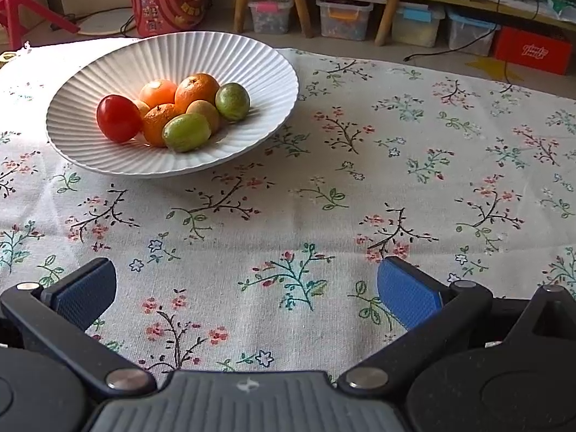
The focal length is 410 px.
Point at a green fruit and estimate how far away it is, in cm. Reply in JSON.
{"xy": [232, 99], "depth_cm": 30.6}
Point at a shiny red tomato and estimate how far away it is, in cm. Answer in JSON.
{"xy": [117, 116], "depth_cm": 29.6}
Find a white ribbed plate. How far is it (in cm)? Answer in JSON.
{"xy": [229, 57], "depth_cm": 37.7}
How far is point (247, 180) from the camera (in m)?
0.294
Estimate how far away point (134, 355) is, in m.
0.198
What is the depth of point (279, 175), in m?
0.296
